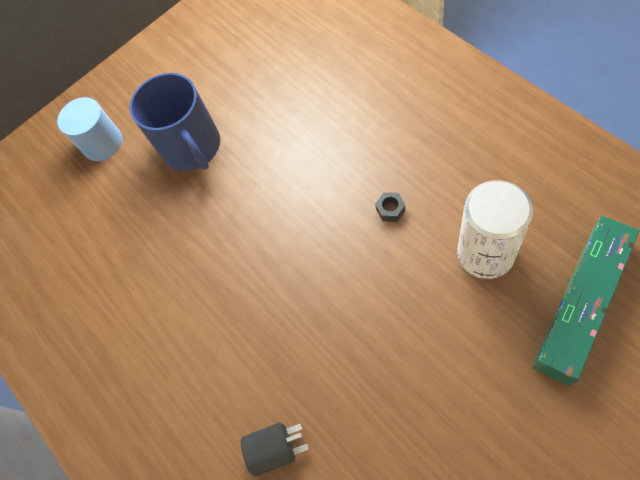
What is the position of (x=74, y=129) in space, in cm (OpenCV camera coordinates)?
(-32.6, -14.7, 78.0)

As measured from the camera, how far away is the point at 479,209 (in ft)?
1.922

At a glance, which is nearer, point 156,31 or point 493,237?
point 493,237

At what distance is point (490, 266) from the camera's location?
641 mm

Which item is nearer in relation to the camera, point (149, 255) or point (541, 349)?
point (541, 349)

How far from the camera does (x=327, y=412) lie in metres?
0.647

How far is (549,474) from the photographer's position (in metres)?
0.590

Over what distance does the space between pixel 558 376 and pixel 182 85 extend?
22.47 inches

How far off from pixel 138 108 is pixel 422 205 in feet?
1.262

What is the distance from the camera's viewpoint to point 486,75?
0.796 metres

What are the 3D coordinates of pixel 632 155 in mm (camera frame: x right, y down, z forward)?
(382, -103, 717)

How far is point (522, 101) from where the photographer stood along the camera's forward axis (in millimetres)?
771

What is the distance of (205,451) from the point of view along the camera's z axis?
65.0 centimetres

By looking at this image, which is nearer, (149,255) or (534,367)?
(534,367)

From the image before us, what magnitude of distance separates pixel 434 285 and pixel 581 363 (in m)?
0.176

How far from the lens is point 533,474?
59.2 cm

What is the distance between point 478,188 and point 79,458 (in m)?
0.534
